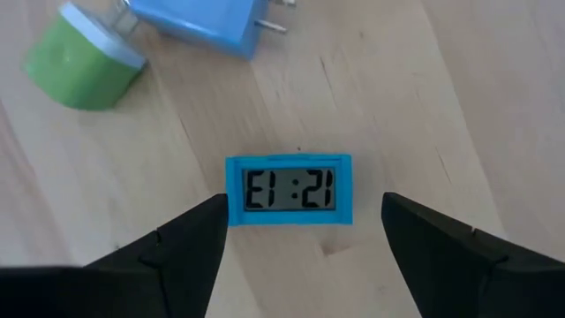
real length of the small teal clock - 6.2 cm
grip width for the small teal clock - 3.5 cm
the small teal clock z-depth - 14.5 cm
direct distance the blue plug near (x=213, y=18)–the small teal clock near (x=290, y=189) - 8.7 cm
